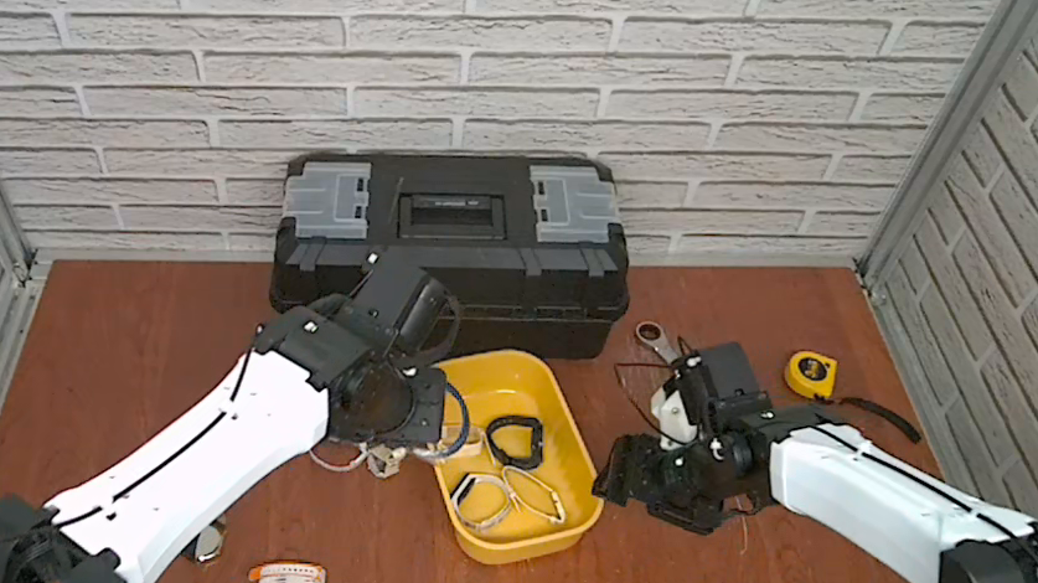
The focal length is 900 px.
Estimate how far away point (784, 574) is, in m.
0.950
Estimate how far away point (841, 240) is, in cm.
125.1
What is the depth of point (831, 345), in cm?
115.5
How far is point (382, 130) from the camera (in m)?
1.119
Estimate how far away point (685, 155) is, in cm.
115.3
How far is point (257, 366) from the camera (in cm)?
58.1
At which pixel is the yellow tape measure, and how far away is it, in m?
(815, 376), 1.085 m
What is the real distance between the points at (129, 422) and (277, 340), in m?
0.533
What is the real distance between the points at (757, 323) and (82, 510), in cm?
95.1
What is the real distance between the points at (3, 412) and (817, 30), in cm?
104.4
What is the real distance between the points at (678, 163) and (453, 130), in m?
0.298
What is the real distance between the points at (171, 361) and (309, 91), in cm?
37.4
